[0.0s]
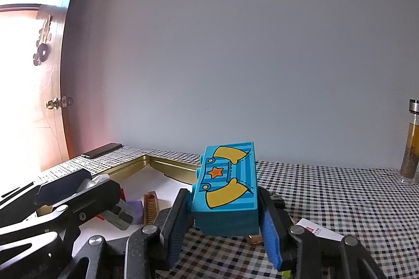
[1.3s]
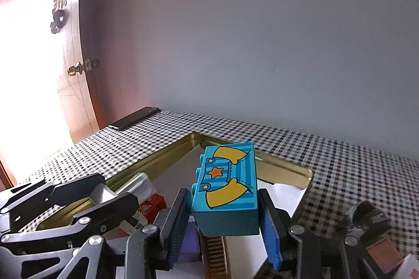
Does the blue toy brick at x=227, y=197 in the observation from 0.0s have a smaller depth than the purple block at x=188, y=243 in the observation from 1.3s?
Yes
